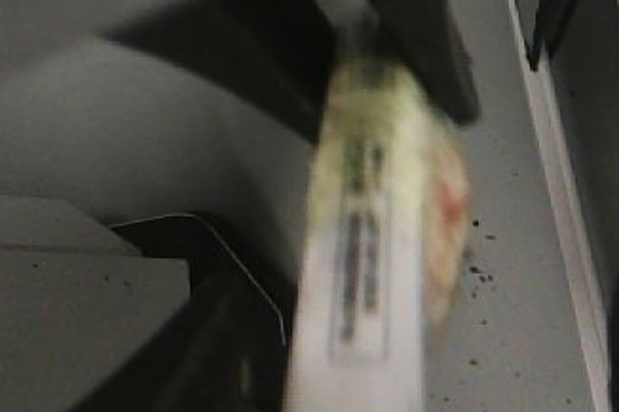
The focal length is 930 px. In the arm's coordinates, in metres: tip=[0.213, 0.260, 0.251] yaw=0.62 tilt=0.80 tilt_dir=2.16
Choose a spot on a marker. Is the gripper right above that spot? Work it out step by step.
Marker: pixel (361, 373)
Going straight down, the gripper lands at: (440, 339)
Gap right in the image ≈ -0.008 m
Gap up in the image ≈ -0.006 m
Image right, in the arm's axes = (cos(yaw), sin(yaw)) = (cos(0.62), sin(0.62)) = (0.814, 0.581)
Image up, in the arm's axes = (-sin(yaw), cos(yaw)) = (-0.581, 0.814)
Move = gap right * image right + gap up * image up = -0.008 * (0.814, 0.581) + (-0.006) * (-0.581, 0.814) = (-0.003, -0.010) m
Goal = tip + move = (0.213, 0.260) + (-0.003, -0.010) = (0.210, 0.250) m
Length of the move = sqrt((-0.003)^2 + (-0.010)^2) = 0.010 m
Lined up (within 0.02 m)? 0.010 < 0.02, so yes
